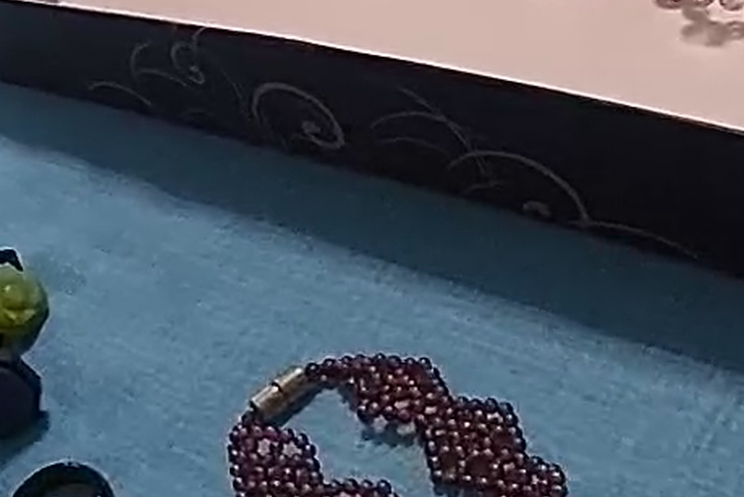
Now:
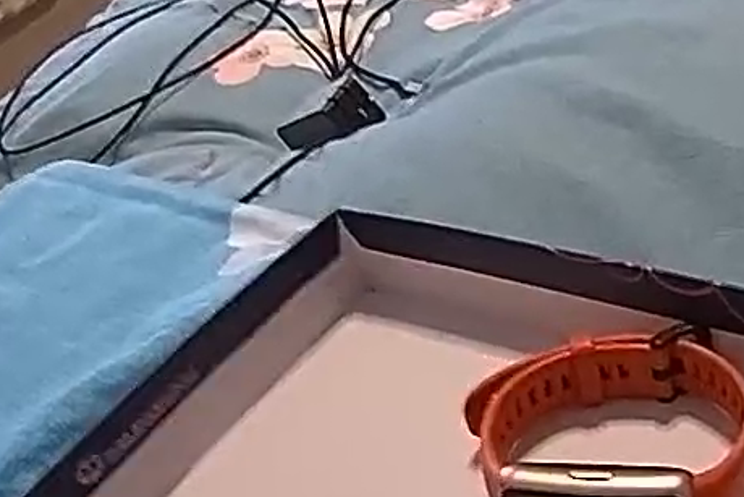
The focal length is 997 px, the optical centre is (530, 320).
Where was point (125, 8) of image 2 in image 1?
out of view
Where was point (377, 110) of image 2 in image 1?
out of view
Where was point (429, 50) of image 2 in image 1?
out of view
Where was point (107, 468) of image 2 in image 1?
out of view
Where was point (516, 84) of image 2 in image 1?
out of view
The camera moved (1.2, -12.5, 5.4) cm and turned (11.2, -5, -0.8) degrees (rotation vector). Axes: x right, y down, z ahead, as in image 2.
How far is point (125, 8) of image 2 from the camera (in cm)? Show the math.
Match in image 1: out of view, so can't triangulate
Depth by eye ≈ 95.8 cm
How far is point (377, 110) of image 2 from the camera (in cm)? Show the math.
Match in image 1: out of view, so can't triangulate
Depth by eye ≈ 65.8 cm
